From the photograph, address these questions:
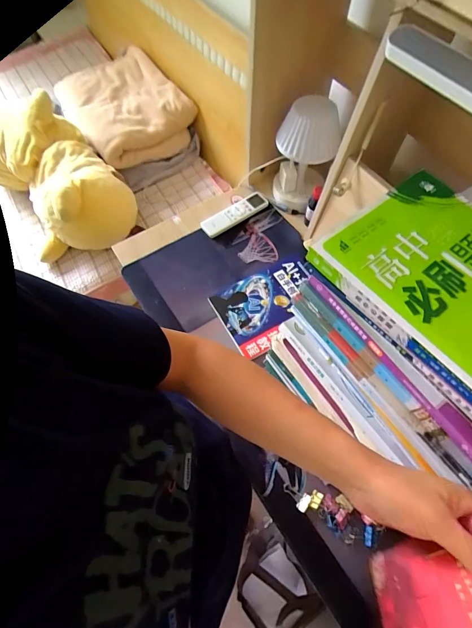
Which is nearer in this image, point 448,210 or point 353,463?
point 353,463

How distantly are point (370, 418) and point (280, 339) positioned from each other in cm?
17.2

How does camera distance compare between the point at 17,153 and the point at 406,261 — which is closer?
the point at 406,261

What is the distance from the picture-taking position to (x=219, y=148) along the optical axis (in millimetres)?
1184

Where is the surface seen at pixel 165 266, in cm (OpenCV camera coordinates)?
(-15.5, -10.3, 73.7)

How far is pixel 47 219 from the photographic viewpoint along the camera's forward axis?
0.986m

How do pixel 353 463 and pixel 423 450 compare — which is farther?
pixel 423 450

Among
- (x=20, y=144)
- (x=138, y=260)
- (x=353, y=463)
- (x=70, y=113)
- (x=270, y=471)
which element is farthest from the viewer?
(x=70, y=113)

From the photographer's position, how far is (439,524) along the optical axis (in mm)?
245

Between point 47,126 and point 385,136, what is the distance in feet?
3.362

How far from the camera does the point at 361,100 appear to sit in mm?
546

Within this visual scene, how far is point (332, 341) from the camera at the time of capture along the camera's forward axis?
1.416ft

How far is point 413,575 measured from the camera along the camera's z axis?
0.272 metres

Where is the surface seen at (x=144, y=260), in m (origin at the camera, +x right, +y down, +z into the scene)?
(-0.202, -0.119, 0.742)

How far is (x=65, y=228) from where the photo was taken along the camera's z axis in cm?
100.8

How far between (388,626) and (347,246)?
33.9 centimetres

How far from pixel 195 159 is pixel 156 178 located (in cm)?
15.4

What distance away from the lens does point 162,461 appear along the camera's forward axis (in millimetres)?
258

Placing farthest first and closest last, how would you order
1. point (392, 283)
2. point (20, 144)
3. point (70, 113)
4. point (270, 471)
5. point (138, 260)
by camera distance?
point (70, 113)
point (20, 144)
point (138, 260)
point (270, 471)
point (392, 283)

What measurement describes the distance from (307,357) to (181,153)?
1012 millimetres

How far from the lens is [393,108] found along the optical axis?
54.2 centimetres

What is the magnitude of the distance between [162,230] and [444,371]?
2.109 feet

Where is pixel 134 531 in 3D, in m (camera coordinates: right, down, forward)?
(-0.072, 0.153, 0.237)
